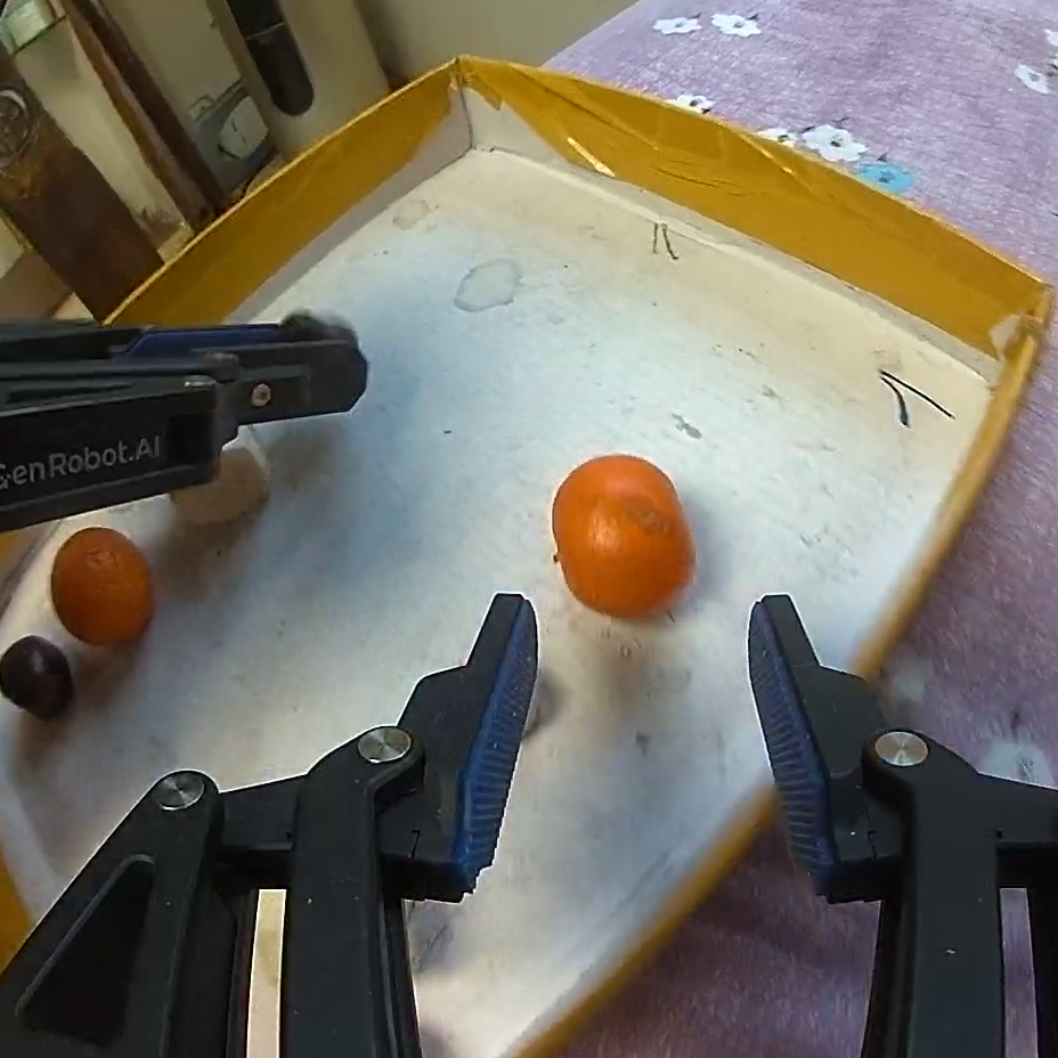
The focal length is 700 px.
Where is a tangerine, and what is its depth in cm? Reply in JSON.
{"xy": [618, 518], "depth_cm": 13.9}
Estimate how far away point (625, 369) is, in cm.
19.8
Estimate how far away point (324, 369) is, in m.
0.166
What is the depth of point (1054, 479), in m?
0.165
